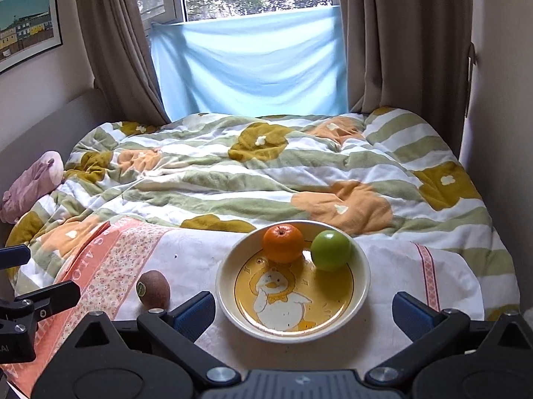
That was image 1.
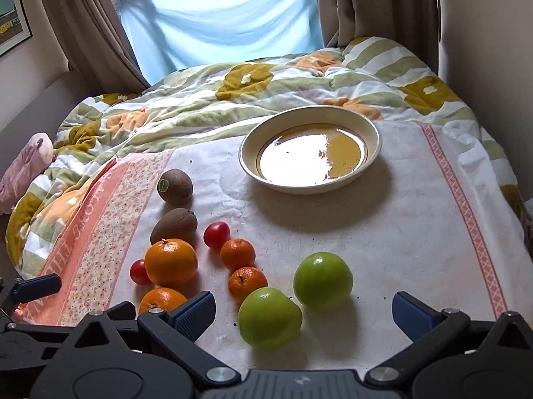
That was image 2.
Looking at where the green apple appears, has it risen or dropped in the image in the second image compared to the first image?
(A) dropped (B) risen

(A)

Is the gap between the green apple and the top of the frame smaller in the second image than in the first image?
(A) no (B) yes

(A)

